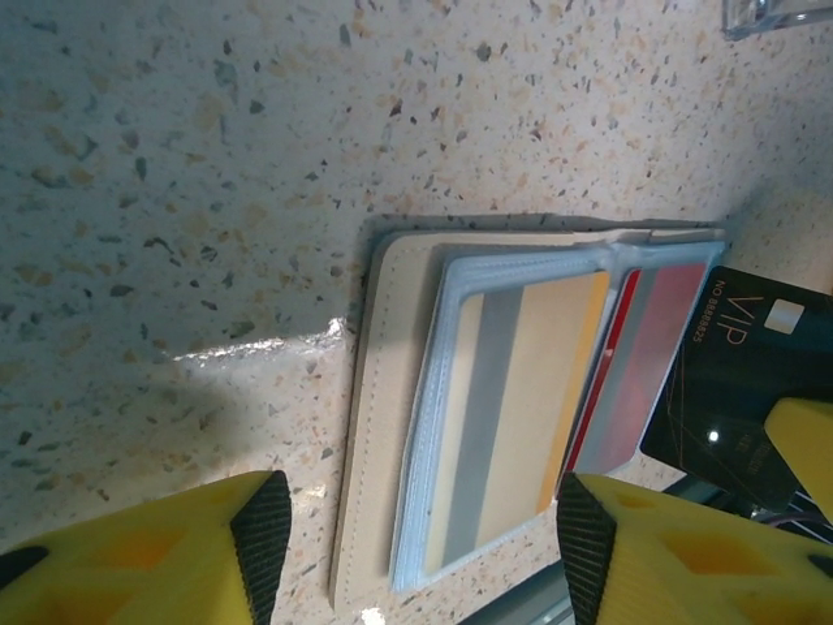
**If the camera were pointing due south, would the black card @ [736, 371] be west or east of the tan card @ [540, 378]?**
West

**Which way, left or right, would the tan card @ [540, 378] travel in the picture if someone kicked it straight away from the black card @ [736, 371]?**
Left

